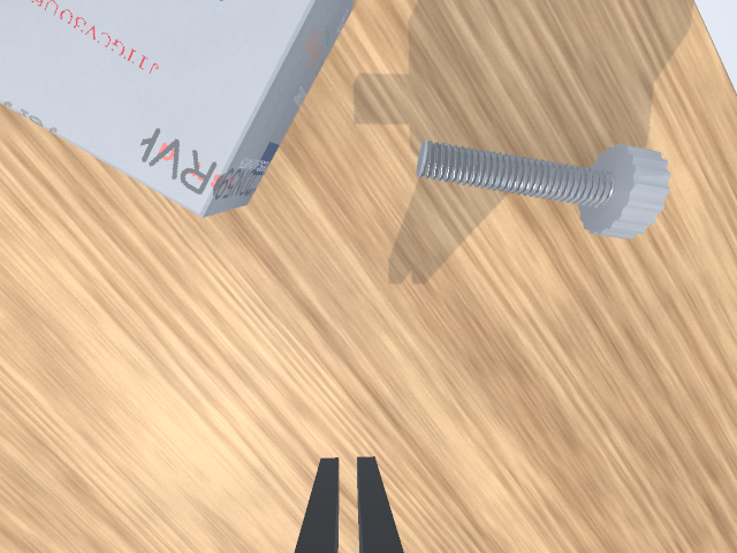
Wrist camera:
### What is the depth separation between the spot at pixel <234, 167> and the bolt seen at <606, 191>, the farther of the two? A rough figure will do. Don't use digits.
three centimetres

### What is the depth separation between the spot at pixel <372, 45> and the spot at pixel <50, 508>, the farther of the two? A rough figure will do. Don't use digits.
four centimetres

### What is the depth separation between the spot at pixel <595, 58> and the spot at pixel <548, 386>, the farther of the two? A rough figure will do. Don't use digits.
three centimetres

